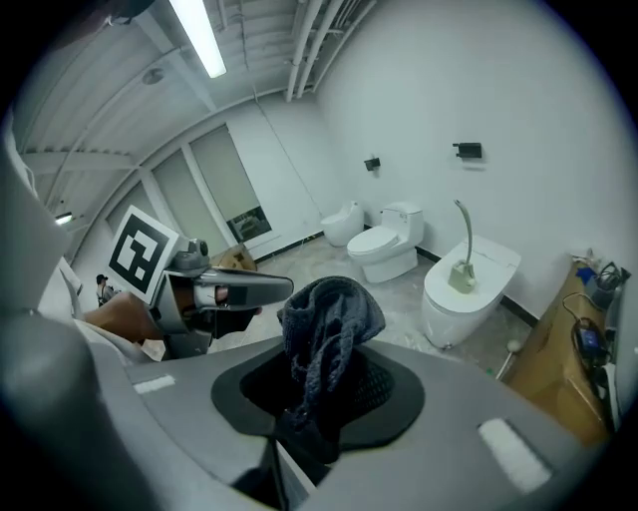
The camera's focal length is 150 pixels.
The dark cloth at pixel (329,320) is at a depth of 9 cm.
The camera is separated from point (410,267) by 146 cm.
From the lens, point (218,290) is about 13 cm away.
